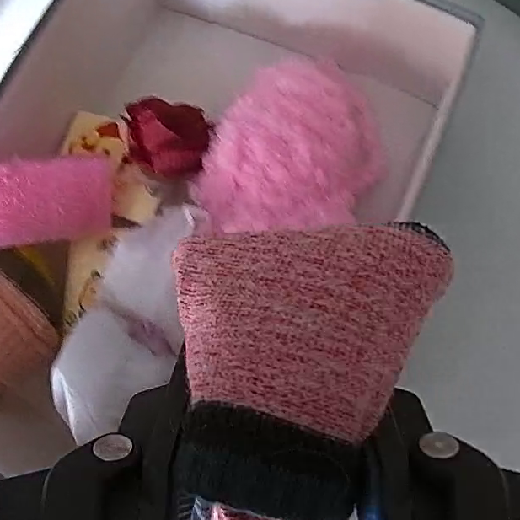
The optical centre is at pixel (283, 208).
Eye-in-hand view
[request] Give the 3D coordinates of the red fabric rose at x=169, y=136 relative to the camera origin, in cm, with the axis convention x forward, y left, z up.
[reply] (22.9, 4.6, 3.7)
